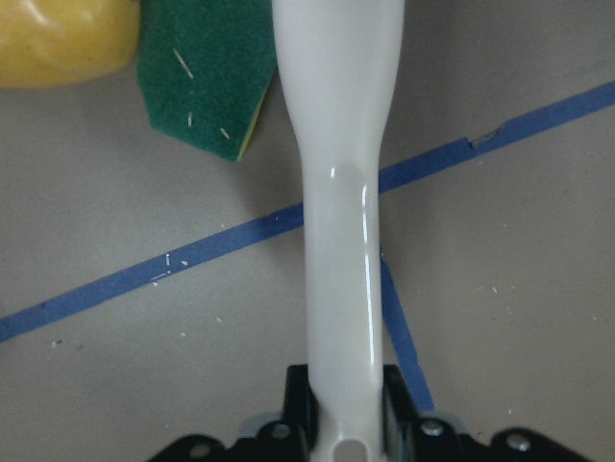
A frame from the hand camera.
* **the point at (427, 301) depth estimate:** 21 cm
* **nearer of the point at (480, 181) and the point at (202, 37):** The point at (202, 37)
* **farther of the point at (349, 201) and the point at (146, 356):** The point at (146, 356)
